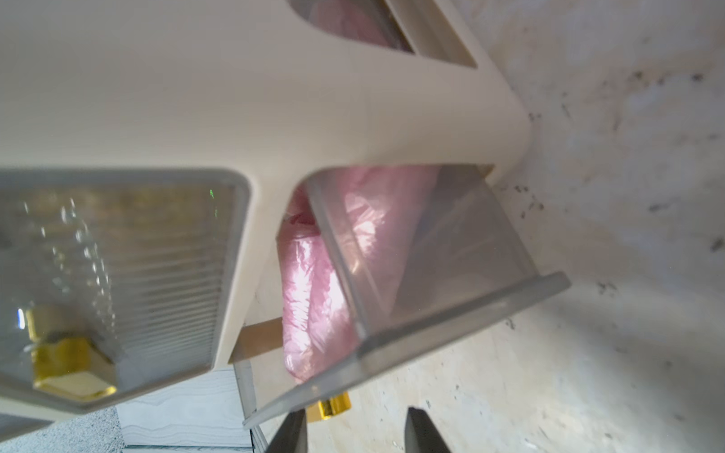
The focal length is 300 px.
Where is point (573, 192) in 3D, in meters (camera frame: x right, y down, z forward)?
(0.061, -0.009, 0.089)

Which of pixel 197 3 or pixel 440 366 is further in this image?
pixel 440 366

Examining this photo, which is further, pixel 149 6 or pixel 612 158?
pixel 612 158

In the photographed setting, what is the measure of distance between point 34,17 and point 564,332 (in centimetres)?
13.3

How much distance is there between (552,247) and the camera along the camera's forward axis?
0.314ft

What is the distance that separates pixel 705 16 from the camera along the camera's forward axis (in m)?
0.066

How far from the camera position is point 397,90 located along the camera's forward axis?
6.5cm

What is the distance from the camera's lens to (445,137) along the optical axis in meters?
0.074

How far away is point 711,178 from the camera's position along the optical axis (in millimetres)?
67

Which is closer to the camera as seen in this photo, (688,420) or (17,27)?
(17,27)

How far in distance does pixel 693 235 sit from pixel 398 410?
159mm

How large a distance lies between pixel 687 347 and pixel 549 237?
0.039 m

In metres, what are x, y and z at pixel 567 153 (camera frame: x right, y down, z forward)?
(0.059, -0.019, 0.089)

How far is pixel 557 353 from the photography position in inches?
3.84

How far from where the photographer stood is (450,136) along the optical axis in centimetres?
7.5

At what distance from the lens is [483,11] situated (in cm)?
10.4

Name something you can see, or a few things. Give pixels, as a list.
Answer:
- half-open smoky bottom drawer (447, 238)
